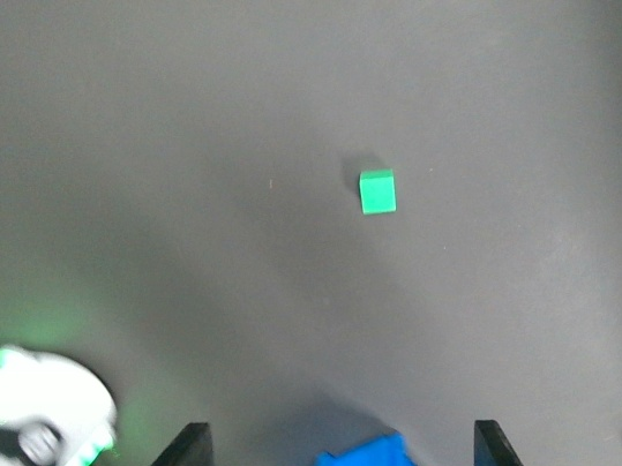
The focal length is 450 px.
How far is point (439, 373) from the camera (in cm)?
62.1
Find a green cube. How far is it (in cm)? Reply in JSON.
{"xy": [379, 192], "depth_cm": 48.5}
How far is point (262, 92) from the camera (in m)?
0.457
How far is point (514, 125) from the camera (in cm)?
46.9
